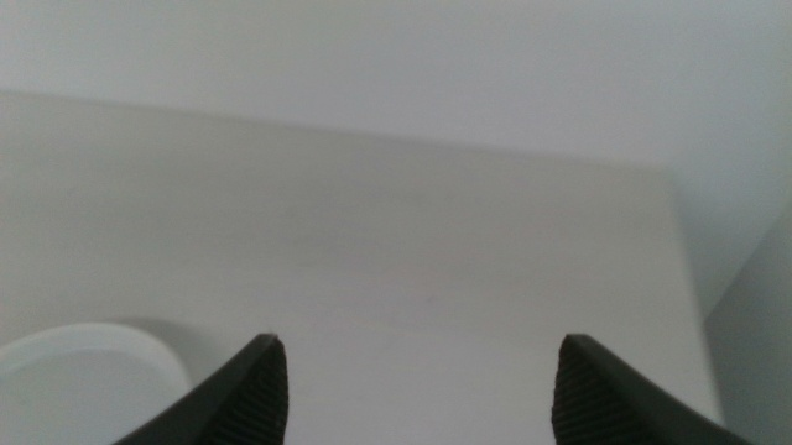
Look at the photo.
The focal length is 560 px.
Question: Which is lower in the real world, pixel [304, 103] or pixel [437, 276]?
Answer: Pixel [437, 276] is lower.

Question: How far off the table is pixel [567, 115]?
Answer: Its height is 5.2 centimetres.

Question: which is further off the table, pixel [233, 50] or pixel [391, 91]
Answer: Pixel [233, 50] is higher.

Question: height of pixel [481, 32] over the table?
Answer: Its height is 13.3 centimetres.

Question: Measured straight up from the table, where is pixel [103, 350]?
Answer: It's 1.6 centimetres up.

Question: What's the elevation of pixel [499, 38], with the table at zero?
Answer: It's 12.9 centimetres up.

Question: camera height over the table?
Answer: The camera is at 38.8 centimetres.

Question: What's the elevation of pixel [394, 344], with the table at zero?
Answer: Its height is 0.0 centimetres.

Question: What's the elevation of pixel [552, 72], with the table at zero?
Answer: Its height is 9.8 centimetres.

